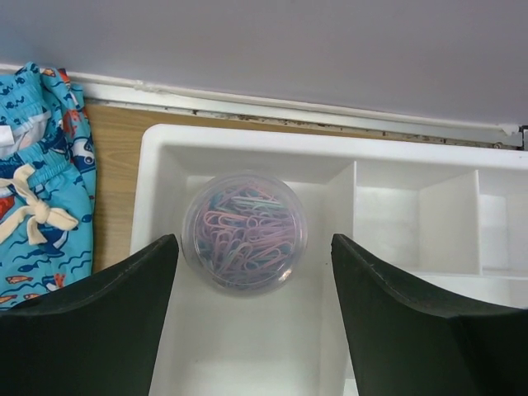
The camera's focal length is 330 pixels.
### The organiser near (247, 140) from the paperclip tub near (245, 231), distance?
0.047 meters

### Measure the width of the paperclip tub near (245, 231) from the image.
0.062 meters

